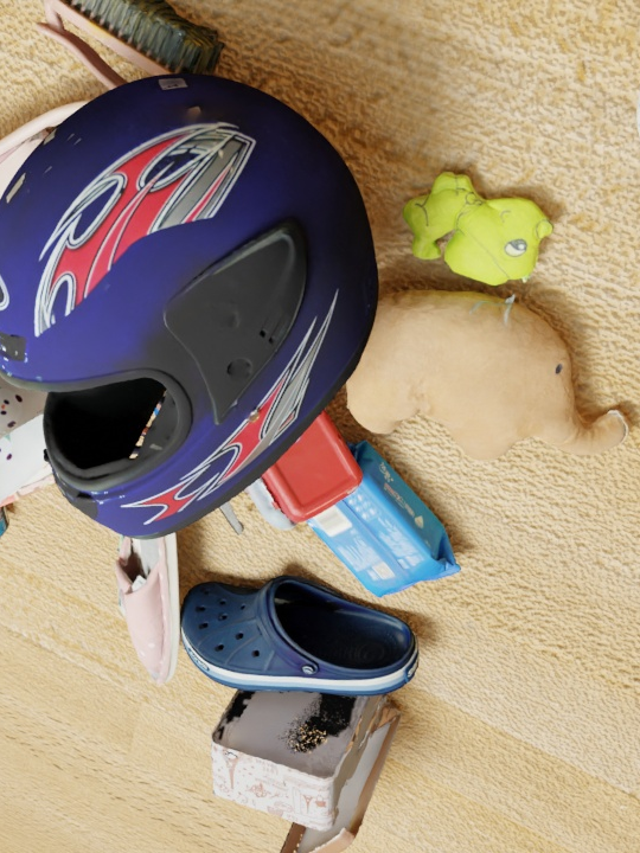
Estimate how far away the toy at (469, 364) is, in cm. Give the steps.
Endpoints: (359, 358), (628, 426)
Real size ≈ 21.4 cm
Apparent size = √((628 − 359)² + (426 − 358)²) = 277 px
Focal length ≈ 1090 px
Depth = focal length × real size / apparent size = 1090 × 21.4 / 277 = 84.2 cm
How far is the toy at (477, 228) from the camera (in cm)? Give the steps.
Endpoints: (406, 202), (539, 255)
Real size ≈ 10.5 cm
Apparent size = √((539 − 406)² + (255 − 202)²) = 143 px
Depth = focal length × real size / apparent size = 1090 × 10.5 / 143 = 80.0 cm
